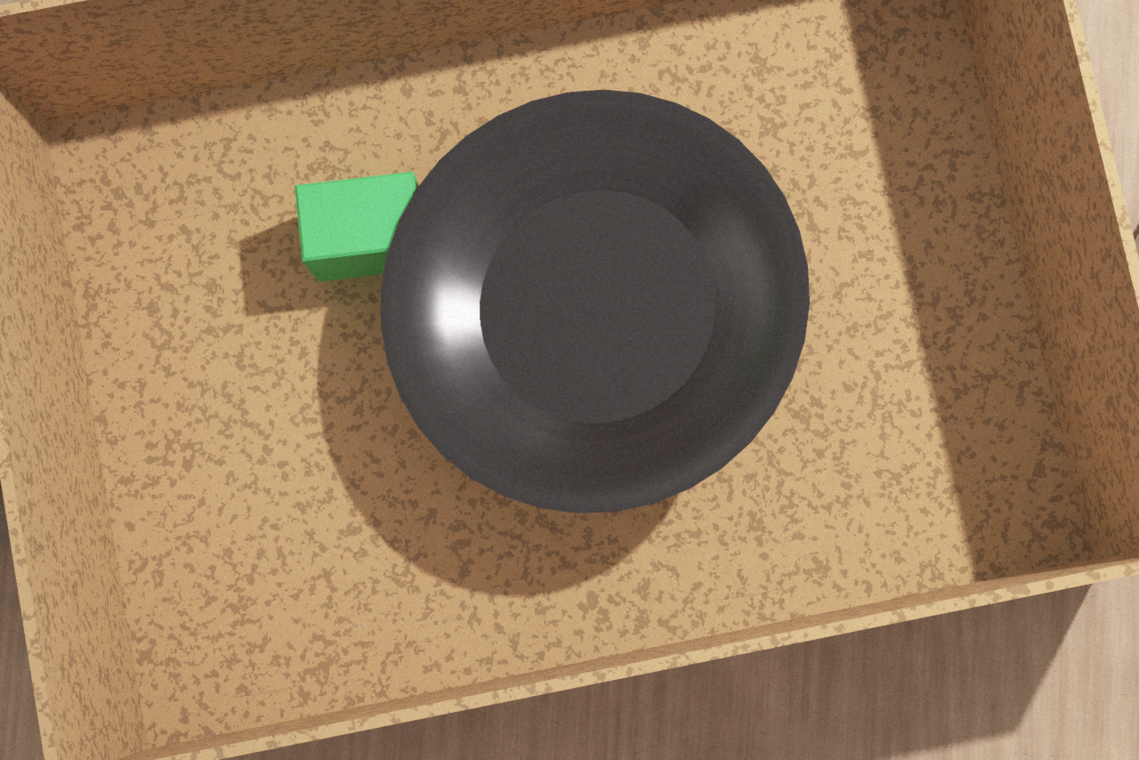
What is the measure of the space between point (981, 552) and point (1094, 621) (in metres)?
0.052

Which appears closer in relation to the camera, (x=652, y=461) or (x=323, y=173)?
(x=652, y=461)

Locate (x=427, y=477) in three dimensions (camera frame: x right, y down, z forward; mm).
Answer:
(-56, 38, 683)

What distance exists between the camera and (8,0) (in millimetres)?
712

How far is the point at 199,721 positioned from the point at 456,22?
11.35 inches

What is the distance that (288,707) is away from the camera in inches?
26.46

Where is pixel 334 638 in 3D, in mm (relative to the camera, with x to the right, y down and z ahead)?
(-91, 100, 675)

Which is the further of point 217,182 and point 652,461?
point 217,182

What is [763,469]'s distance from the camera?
684 millimetres

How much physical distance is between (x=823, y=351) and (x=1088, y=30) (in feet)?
0.567

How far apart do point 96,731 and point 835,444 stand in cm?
29.6

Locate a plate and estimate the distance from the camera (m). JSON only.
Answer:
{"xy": [594, 301], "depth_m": 0.648}

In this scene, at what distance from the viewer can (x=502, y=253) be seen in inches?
25.85

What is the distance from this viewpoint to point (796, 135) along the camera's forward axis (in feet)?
2.301

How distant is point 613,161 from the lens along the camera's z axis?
651 mm

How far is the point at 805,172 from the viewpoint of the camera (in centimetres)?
69.9

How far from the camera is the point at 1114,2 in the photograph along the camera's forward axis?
71.2 cm
